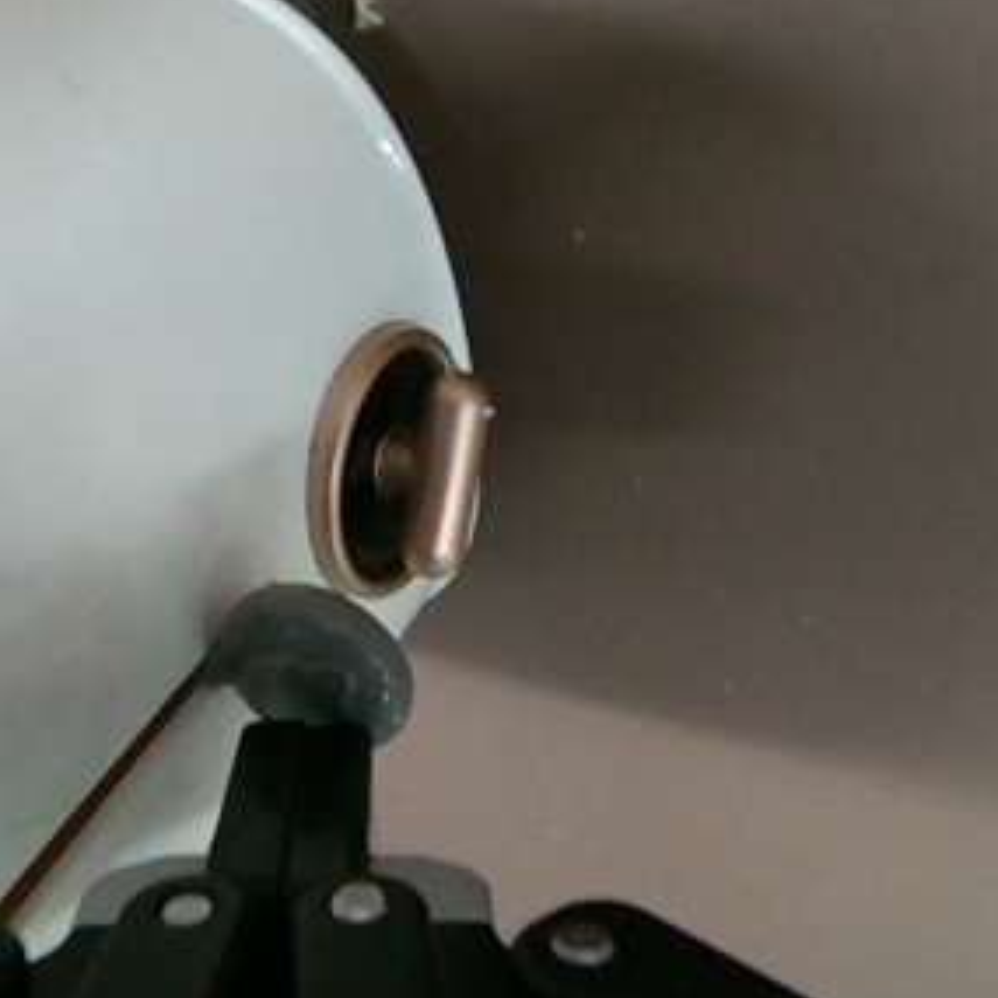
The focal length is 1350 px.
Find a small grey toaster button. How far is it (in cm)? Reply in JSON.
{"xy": [320, 656], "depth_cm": 15.4}
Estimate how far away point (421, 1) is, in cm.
20.4
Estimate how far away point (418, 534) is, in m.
0.192
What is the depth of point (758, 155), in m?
0.191
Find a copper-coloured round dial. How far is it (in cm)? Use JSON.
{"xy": [404, 463], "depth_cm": 19.4}
